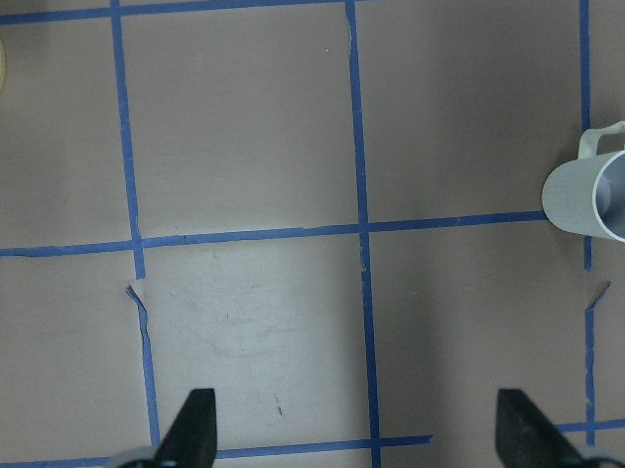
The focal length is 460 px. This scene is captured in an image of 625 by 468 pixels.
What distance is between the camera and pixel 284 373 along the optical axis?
0.500 metres

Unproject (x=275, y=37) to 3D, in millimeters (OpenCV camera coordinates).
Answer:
(-38, -202, 471)

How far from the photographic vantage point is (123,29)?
47.0cm

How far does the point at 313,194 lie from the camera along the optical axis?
48.4cm

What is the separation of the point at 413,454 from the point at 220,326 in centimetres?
25.6

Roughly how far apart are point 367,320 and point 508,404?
1.187 ft

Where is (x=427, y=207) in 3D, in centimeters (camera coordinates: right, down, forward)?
(12.2, -2.8, 48.5)

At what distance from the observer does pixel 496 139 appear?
1.572 ft

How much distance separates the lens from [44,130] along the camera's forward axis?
18.84 inches

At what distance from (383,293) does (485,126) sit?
0.207 m

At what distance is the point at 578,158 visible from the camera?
47.6 centimetres

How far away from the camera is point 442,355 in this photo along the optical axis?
0.499m

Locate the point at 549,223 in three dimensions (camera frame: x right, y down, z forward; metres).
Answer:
(0.253, -0.011, 0.487)

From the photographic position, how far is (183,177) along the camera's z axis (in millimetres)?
483

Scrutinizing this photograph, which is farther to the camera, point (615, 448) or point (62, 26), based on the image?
point (615, 448)

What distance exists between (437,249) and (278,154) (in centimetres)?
19.6

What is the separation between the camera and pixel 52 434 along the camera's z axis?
0.506m

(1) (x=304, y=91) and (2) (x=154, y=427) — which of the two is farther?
(2) (x=154, y=427)

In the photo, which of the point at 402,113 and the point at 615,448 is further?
the point at 615,448

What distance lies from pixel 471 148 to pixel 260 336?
11.86 inches

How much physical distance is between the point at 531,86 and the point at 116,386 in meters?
0.545
